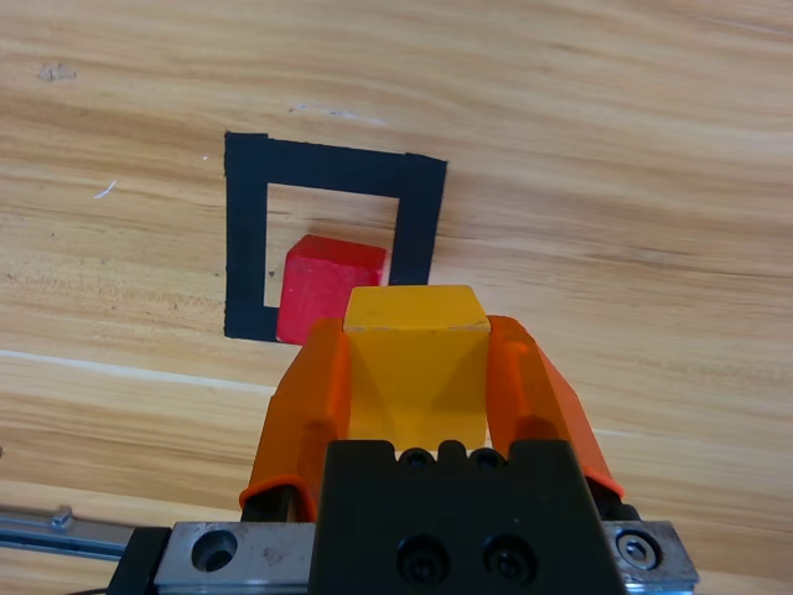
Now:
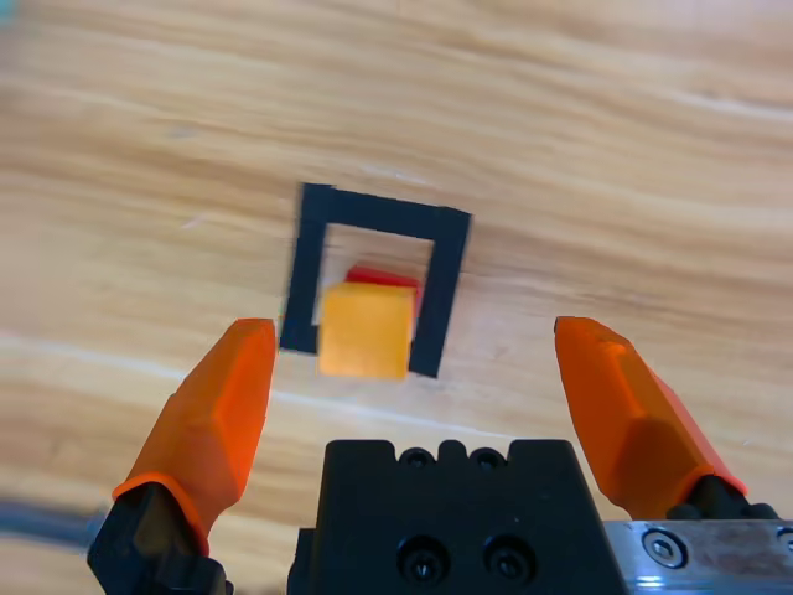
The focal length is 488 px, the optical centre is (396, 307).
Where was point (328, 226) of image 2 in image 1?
[270, 187]
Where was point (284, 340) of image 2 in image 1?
[228, 324]
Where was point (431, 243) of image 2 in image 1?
[397, 202]
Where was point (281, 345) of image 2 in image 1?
[226, 330]
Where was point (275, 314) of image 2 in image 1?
[217, 296]
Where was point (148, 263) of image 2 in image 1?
[54, 245]
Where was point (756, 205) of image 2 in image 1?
out of view
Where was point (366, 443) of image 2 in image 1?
on the gripper
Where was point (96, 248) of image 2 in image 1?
out of view
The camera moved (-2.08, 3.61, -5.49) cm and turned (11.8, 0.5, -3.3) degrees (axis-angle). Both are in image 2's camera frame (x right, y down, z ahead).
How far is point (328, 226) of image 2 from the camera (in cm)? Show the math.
Match in image 1: (270, 187)
Lens distortion: small
With the camera's turn undone = (270, 187) rotated by (-11.8, -0.5, 3.3) degrees = (273, 283)
Disparity in y = 283 - 226 = 57 px
Pixels from centre = 283 - 307 = -24 px
Depth = (focal length * move down - pixels from centre * move ahead) / disparity = (488 * 3.61 - (-24) * (-5.49)) / 57 = (1761.68 - 131.76) / 57 = 1629.92 / 57 = 28.6 cm
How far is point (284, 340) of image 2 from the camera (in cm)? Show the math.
Match in image 1: (228, 324)
Lens distortion: small
With the camera's turn undone = (228, 324) rotated by (-11.8, -0.5, 3.3) degrees = (215, 417)
Disparity in y = 417 - 340 = 77 px
Pixels from centre = 417 - 307 = 110 px
Depth = (focal length * move down - pixels from centre * move ahead) / disparity = (488 * 3.61 - 110 * (-5.49)) / 77 = (1761.68 - (-603.9)) / 77 = 2365.58 / 77 = 30.7 cm
